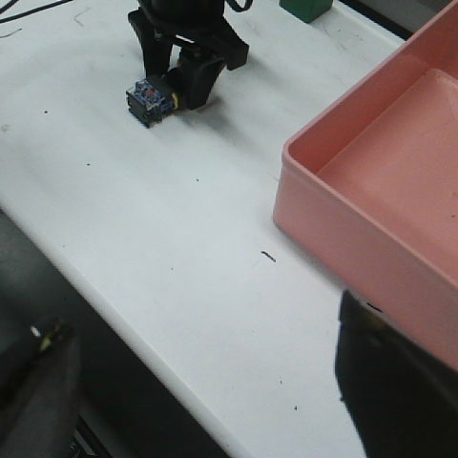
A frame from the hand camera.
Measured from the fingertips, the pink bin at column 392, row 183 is 39.6 cm away.
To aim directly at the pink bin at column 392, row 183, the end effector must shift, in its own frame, down.
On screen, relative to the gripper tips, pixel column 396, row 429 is lower.
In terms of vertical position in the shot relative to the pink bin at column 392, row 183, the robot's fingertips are further down.
